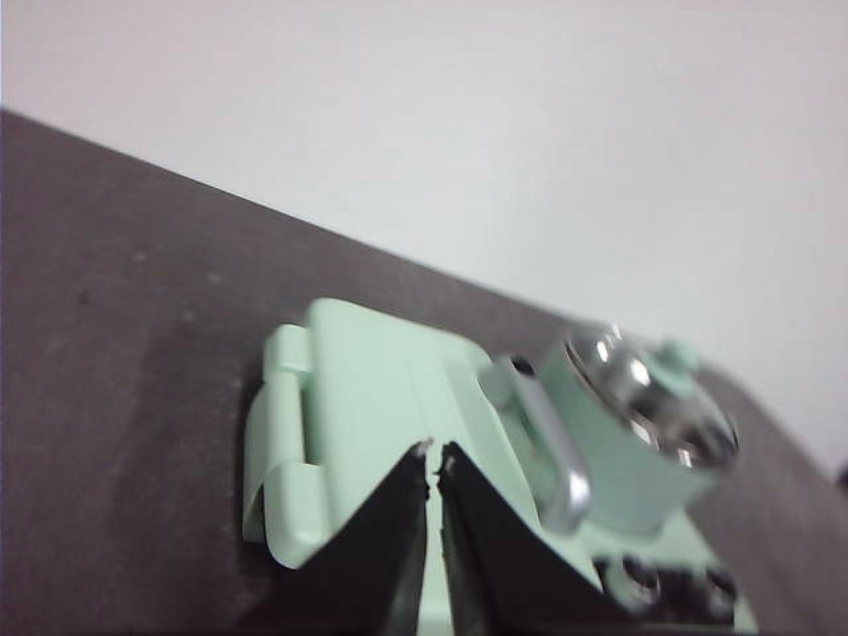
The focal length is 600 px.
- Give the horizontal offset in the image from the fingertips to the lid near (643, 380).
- right 159 millimeters
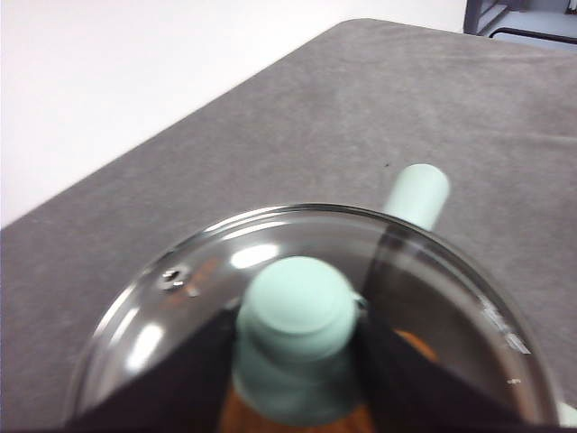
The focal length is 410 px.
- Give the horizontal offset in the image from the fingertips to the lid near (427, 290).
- right 57 millimeters
